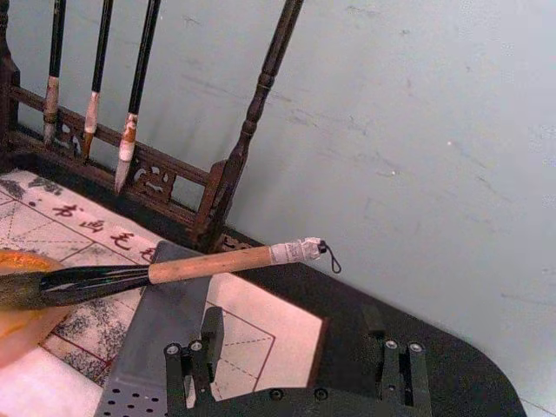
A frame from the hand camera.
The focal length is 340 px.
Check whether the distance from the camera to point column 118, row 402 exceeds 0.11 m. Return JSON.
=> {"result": true}
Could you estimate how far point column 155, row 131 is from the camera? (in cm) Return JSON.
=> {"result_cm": 45.0}
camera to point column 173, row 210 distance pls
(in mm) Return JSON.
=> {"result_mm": 335}
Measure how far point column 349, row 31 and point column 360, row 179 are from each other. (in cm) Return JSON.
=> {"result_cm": 15.6}
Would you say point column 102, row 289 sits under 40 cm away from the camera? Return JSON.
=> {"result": true}
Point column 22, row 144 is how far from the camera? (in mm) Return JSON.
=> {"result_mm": 345}
